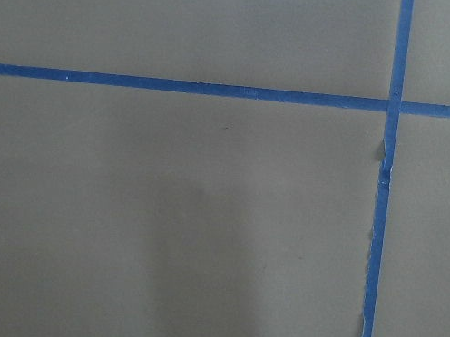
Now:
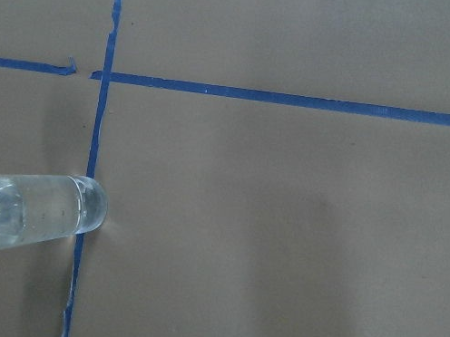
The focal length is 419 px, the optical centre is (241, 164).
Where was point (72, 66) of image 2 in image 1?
out of view
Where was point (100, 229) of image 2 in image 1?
out of view
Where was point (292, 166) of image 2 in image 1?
[165, 154]
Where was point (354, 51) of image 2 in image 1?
[220, 30]
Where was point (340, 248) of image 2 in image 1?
[219, 237]
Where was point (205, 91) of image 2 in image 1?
[66, 77]
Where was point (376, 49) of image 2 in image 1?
[242, 28]
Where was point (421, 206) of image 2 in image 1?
[295, 187]
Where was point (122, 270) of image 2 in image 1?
out of view
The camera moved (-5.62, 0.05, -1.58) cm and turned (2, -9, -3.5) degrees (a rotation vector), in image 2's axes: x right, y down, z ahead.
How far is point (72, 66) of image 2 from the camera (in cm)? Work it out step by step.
Match in image 1: out of view, so can't triangulate
Estimated depth: about 45.3 cm
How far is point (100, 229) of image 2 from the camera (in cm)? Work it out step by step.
Match in image 1: out of view, so can't triangulate
Estimated depth: about 44.3 cm
